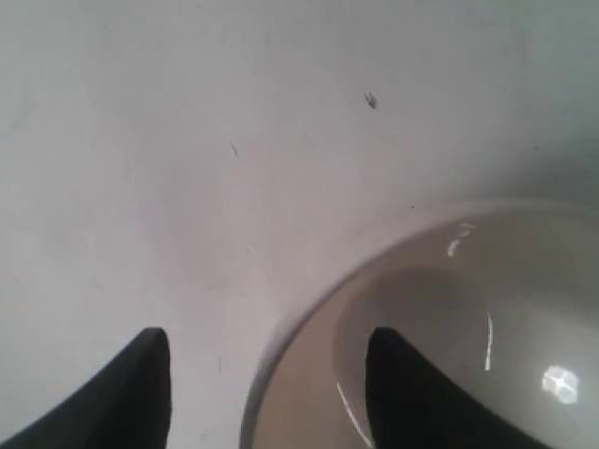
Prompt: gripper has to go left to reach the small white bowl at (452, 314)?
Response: no

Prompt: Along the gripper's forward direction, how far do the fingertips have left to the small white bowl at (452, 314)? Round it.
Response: around 0.04m

